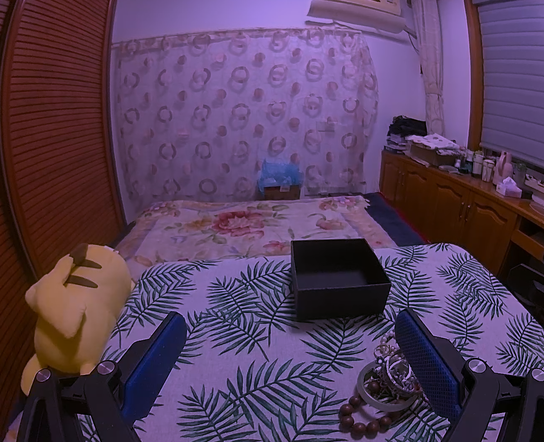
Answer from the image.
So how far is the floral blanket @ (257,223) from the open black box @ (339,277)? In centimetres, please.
Approximately 92.2 centimeters.

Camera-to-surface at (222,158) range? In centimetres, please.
Approximately 213.9 centimeters.

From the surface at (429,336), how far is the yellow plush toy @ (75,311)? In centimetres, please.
Approximately 61.6 centimeters.

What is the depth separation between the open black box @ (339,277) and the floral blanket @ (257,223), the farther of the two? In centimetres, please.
Approximately 89.9 centimeters.

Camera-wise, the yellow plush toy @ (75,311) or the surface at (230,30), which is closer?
The yellow plush toy @ (75,311).

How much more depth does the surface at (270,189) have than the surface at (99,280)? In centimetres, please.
Approximately 151.3 centimeters.

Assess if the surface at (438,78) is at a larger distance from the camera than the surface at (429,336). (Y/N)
Y.

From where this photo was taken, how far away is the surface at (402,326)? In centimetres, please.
Approximately 9.7 centimeters.

